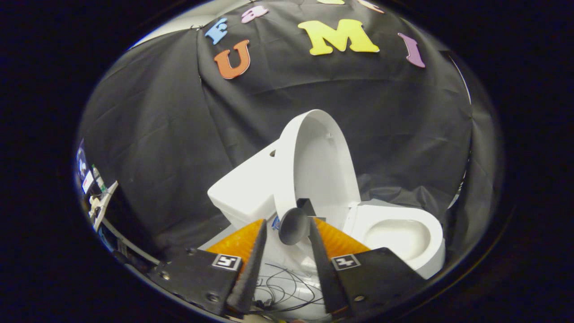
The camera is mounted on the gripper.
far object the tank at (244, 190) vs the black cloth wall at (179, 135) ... the black cloth wall
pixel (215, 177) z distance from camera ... 109 centimeters
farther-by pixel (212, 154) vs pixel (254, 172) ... 80 centimeters
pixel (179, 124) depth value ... 77 centimeters
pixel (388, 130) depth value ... 73 centimeters
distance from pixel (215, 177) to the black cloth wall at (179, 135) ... 51 centimeters
